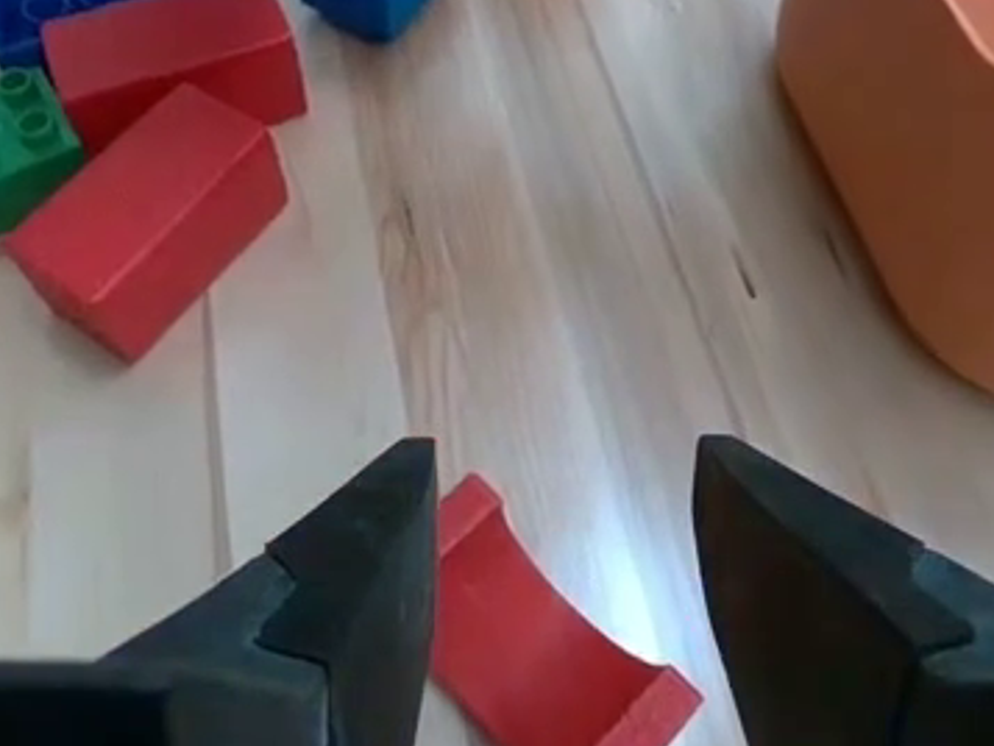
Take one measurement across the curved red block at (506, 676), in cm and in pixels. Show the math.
True size ≈ 3.0 cm
Opposite edges: (469, 714), (573, 609)
Size in pixels = √((573 − 469)² + (714 − 609)²) = 148 px
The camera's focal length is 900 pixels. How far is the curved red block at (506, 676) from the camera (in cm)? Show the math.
Distance from the camera = focal length × true size / size in pixels = 900 × 3.0 / 148 = 18.2 cm
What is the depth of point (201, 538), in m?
0.199
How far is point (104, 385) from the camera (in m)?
0.216
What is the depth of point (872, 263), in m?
0.240
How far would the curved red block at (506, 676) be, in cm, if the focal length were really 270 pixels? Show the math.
Distance from the camera = focal length × true size / size in pixels = 270 × 3.0 / 148 = 5.5 cm
